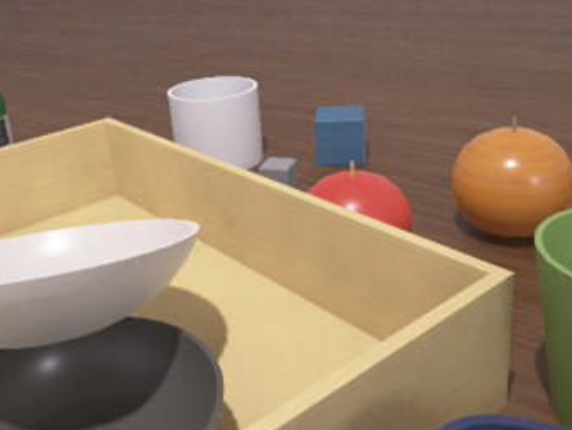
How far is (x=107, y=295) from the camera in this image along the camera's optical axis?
301 mm

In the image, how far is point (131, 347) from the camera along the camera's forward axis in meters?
0.364

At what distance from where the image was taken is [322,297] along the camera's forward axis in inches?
17.10

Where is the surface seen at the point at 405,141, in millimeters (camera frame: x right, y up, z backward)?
(122, 77, -714)

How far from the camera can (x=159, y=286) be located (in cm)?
33.5

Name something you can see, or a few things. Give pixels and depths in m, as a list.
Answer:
- mug (219,119): 0.639 m
- bowl (36,298): 0.282 m
- block (341,136): 0.651 m

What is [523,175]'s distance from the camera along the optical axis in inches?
18.47

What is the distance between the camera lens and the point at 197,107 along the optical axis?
63.4 cm

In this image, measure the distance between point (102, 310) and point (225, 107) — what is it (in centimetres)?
36.0

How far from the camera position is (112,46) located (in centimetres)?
132.9

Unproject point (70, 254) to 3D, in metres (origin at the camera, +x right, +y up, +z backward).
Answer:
(-0.137, -0.025, -0.429)

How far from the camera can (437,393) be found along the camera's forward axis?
310mm

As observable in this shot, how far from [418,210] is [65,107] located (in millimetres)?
575
